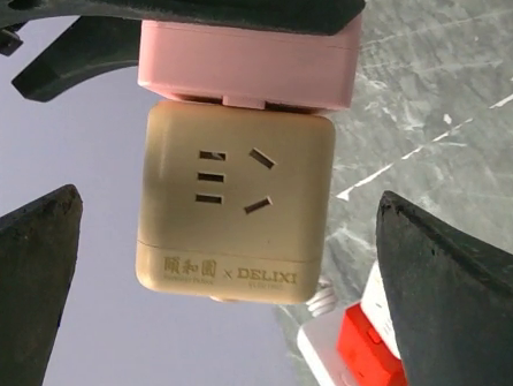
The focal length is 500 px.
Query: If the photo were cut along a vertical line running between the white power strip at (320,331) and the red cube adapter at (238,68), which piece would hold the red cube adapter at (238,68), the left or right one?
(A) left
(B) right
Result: A
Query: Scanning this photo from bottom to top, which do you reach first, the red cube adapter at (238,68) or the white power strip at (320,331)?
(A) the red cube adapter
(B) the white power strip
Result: B
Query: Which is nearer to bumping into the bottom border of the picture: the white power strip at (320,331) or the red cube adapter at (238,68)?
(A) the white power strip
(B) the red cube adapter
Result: A
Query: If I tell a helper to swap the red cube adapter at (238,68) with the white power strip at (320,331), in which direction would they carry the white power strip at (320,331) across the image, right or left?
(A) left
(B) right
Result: A
